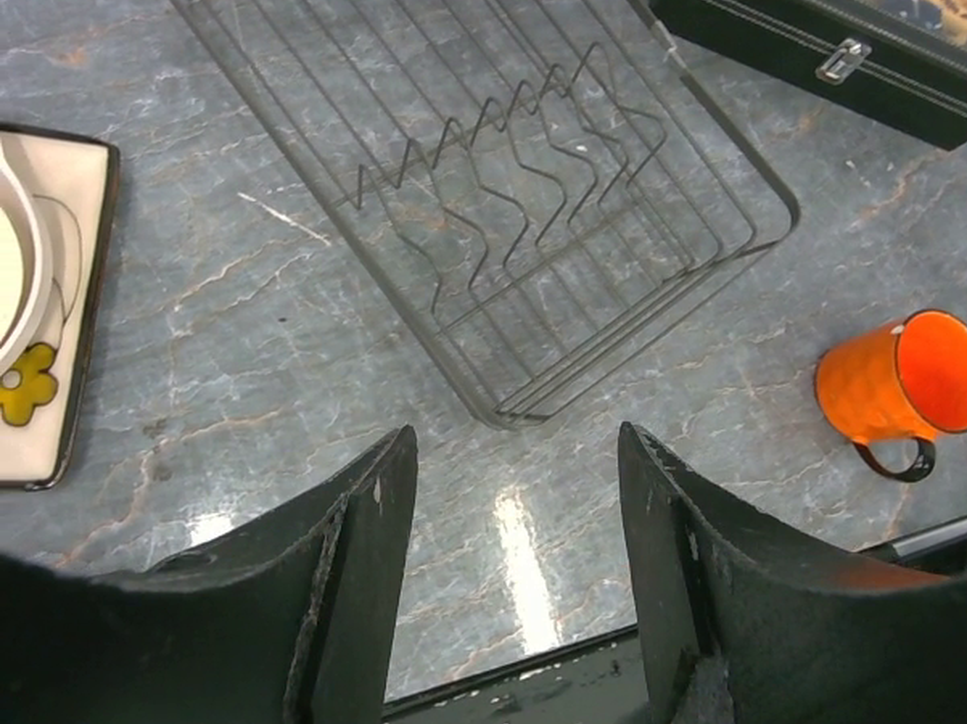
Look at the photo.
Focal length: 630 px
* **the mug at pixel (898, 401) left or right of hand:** Right.
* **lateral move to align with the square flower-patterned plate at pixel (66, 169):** 27.1 cm left.
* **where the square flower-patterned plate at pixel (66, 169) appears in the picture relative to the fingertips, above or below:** Above.
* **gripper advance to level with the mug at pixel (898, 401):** 17.1 cm.
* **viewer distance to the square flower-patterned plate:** 37.2 cm.
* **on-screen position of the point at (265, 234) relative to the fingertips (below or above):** Above.
